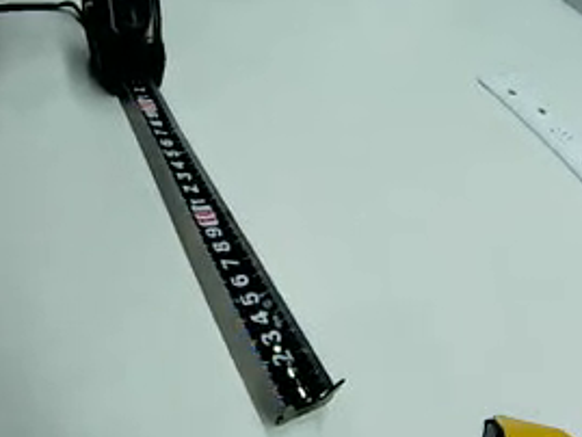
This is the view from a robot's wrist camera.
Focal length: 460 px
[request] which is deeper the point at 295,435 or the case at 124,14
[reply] the case at 124,14
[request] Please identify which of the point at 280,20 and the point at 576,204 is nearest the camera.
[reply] the point at 576,204
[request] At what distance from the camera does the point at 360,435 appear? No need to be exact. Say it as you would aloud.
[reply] six inches
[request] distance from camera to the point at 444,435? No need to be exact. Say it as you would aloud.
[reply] seven inches
